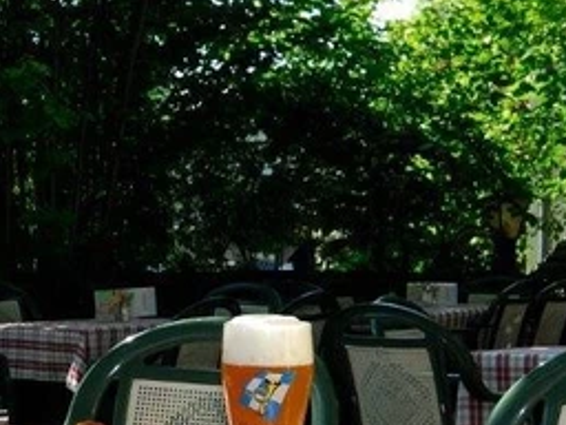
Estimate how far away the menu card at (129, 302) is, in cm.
607.4
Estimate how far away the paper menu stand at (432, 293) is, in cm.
726.8
